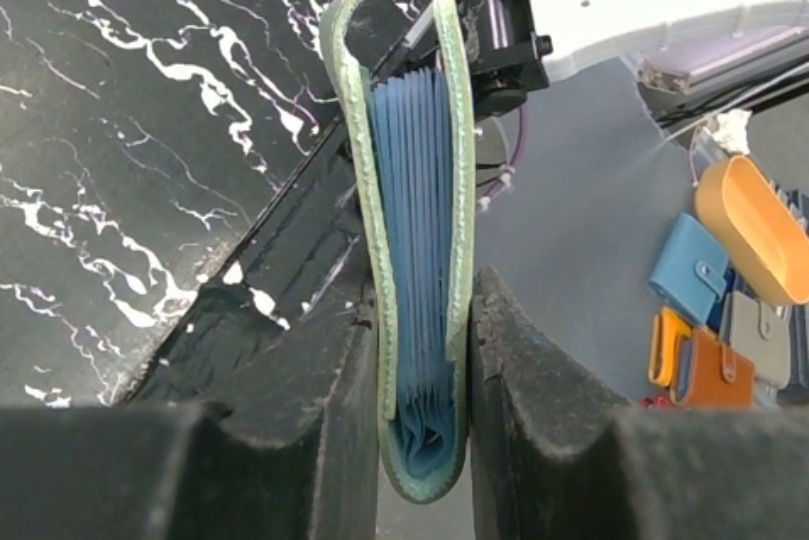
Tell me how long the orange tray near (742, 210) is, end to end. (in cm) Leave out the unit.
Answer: 20.0
